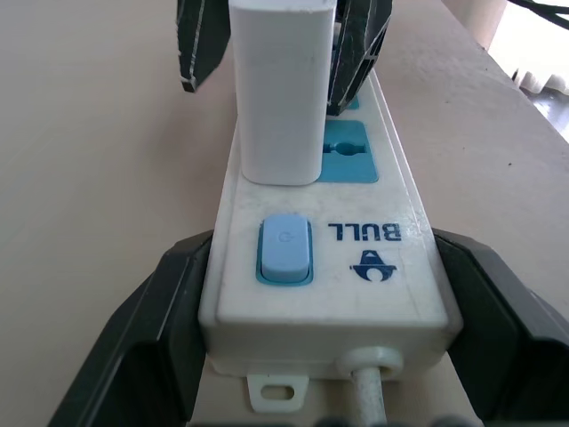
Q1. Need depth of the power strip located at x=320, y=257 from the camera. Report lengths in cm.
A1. 8.5 centimetres

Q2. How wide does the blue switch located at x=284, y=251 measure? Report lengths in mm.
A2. 12 millimetres

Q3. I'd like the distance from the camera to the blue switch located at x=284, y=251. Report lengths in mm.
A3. 82 millimetres

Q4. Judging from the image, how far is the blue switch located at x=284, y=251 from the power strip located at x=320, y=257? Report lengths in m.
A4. 0.009 metres

